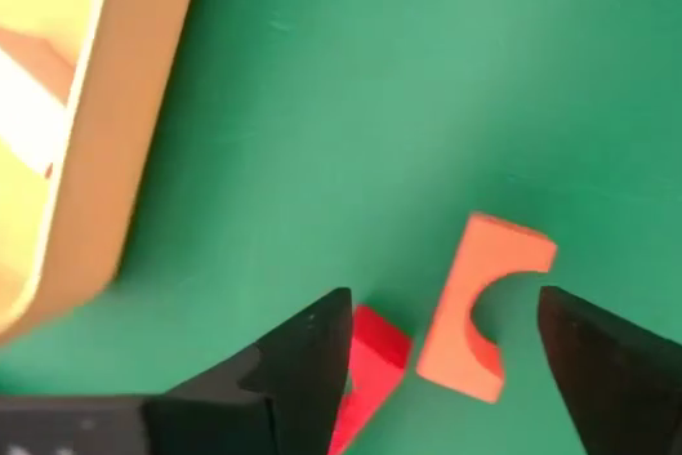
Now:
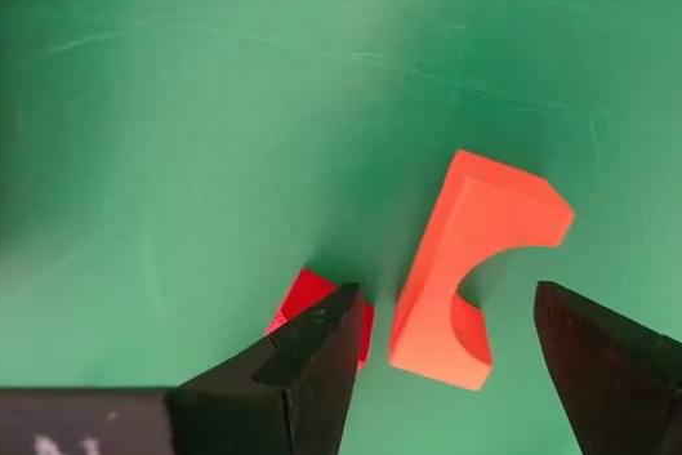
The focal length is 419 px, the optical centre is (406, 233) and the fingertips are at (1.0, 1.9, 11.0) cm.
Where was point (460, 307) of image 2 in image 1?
[474, 329]
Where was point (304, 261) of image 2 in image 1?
[362, 298]
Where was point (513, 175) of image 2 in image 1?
[515, 226]
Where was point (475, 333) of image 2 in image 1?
[487, 351]
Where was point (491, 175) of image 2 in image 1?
[494, 223]
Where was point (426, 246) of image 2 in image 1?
[448, 282]
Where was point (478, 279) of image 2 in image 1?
[494, 316]
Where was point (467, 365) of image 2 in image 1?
[480, 377]
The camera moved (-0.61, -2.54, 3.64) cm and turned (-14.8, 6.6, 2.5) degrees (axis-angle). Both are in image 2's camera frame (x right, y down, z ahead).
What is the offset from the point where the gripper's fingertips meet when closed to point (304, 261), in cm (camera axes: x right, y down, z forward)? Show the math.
In image 1: (362, 298)
Lens distortion: small
With the camera's turn undone = (362, 298) rotated by (14.8, -6.6, -2.5) degrees = (313, 192)
Shift in y = 192 − 261 = -69 px
Pixels from centre = 192 − 233 = -41 px
Depth = (focal length × move down − pixels from centre × move ahead) / shift = (419 × (-2.54) − (-41) × 3.64) / (-69) = (-1064.26 − (-149.24)) / (-69) = -915.02 / (-69) = 13.3 cm
Right of the camera = (x − centre x) × depth / focal length = (304 − 406) × 13.3 / 419 = -3.2 cm
Down from the camera = (y − centre y) × depth / focal length = (261 − 233) × 13.3 / 419 = 0.9 cm
Offset = (right, down, depth) − fingertips = (-3.2, 0.9, 13.3) − (1.0, 1.9, 11.0) = (-4.2, -1.0, 2.3) cm
Would the fingertips close on that exact spot? no
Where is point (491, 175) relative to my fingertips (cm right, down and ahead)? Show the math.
In image 1: (494, 223)
Lens distortion: small
With the camera's turn undone = (494, 223) rotated by (14.8, -6.6, -2.5) degrees = (444, 110)
Shift in y = 110 − 175 = -65 px
Pixels from centre = 110 − 233 = -123 px
Depth = (focal length × move down − pixels from centre × move ahead) / shift = (419 × (-2.54) − (-123) × 3.64) / (-65) = (-1064.26 − (-447.72)) / (-65) = -616.54 / (-65) = 9.5 cm
Right of the camera = (x − centre x) × depth / focal length = (491 − 406) × 9.5 / 419 = 1.9 cm
Down from the camera = (y − centre y) × depth / focal length = (175 − 233) × 9.5 / 419 = -1.3 cm
Offset = (right, down, depth) − fingertips = (1.9, -1.3, 9.5) − (1.0, 1.9, 11.0) = (0.9, -3.2, -1.5) cm
Would the fingertips close on that exact spot? no
